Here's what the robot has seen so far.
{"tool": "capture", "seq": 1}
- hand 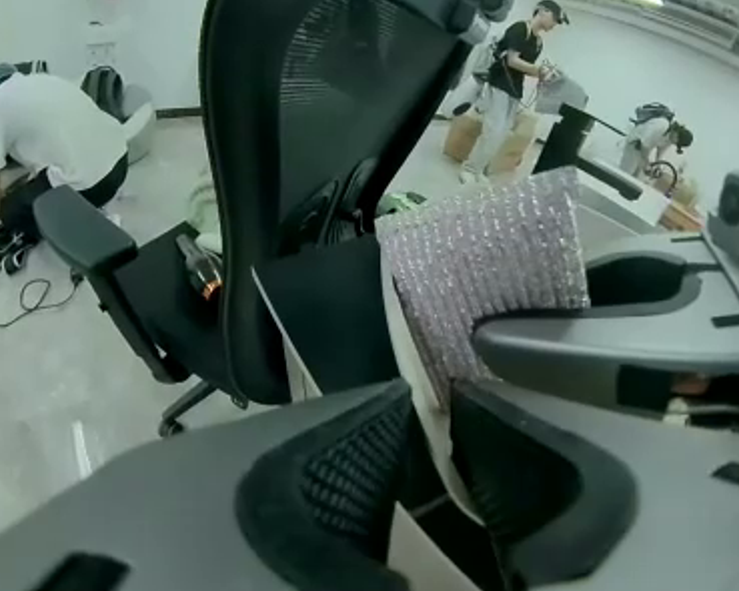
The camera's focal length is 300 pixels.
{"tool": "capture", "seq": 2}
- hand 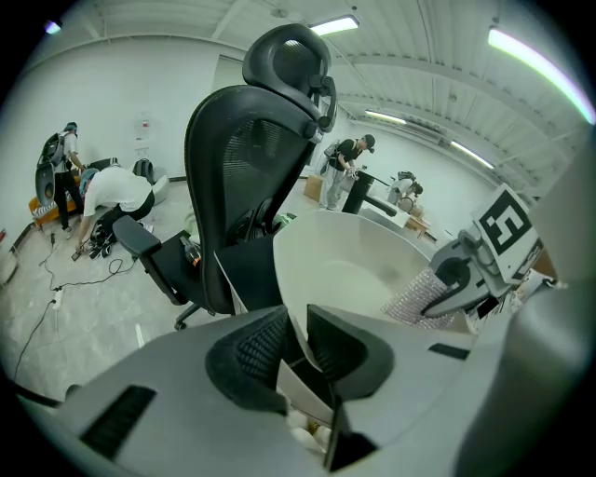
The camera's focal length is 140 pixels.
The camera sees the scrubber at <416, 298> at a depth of 13.8 cm.
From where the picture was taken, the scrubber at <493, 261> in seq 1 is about 10.8 cm away.
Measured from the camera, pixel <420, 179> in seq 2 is 330.9 cm away.
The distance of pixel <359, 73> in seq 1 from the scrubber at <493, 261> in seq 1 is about 23.2 cm.
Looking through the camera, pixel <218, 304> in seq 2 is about 36.4 cm away.
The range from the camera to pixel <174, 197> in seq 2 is 175.9 cm.
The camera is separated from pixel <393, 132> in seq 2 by 337.1 cm.
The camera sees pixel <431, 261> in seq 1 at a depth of 11.8 cm.
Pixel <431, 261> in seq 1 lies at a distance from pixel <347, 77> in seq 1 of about 20.5 cm.
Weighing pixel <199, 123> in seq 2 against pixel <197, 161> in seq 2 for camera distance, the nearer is pixel <199, 123> in seq 2.
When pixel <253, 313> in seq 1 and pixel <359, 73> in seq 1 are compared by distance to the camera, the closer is pixel <359, 73> in seq 1.
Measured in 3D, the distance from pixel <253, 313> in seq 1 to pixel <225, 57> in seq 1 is 25.4 cm.
